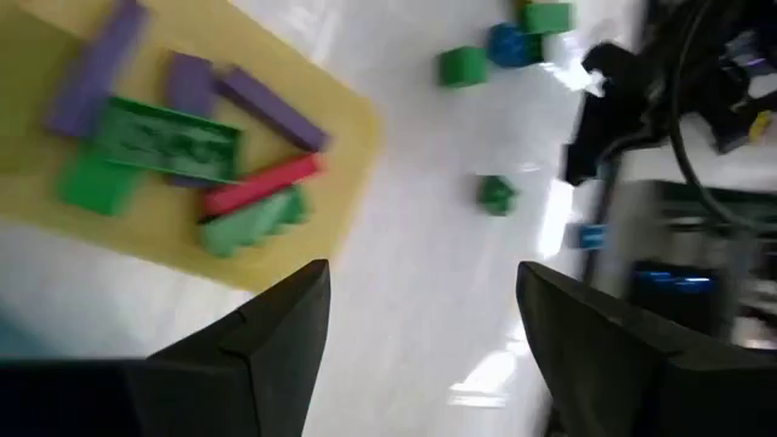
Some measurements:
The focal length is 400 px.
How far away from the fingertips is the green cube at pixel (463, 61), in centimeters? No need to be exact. Close to 29 cm.
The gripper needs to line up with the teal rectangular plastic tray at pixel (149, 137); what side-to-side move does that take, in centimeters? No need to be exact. It's 14 cm left.
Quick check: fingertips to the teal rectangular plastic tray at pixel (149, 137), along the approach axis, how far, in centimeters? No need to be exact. 11 cm in the pointing direction.
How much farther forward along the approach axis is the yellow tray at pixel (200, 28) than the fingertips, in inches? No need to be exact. About 7 in along the axis.
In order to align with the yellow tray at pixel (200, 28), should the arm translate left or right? Easy: left.
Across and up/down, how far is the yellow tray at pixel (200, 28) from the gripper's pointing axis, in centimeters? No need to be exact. Move 13 cm left and 8 cm up.
